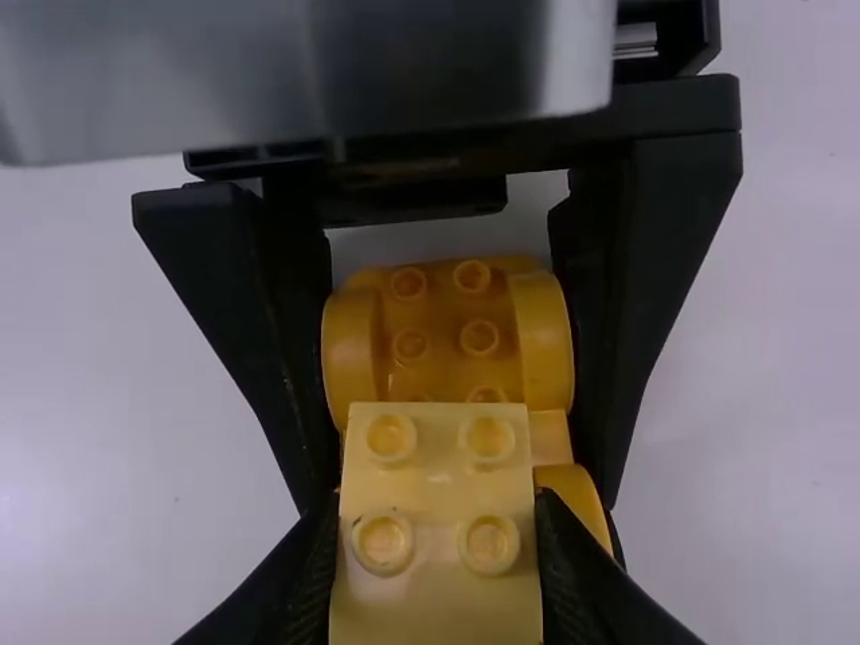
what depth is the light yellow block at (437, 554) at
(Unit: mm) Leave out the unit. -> 83
